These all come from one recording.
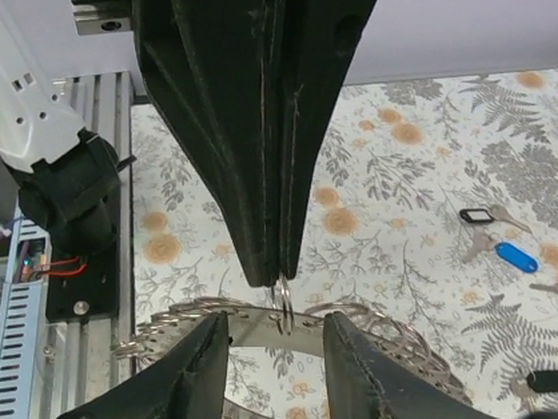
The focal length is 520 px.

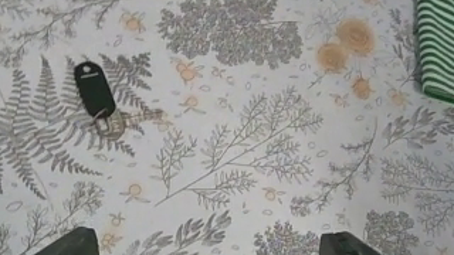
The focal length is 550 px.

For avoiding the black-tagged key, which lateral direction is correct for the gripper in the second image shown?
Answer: right
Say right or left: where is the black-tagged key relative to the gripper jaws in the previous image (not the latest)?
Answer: right
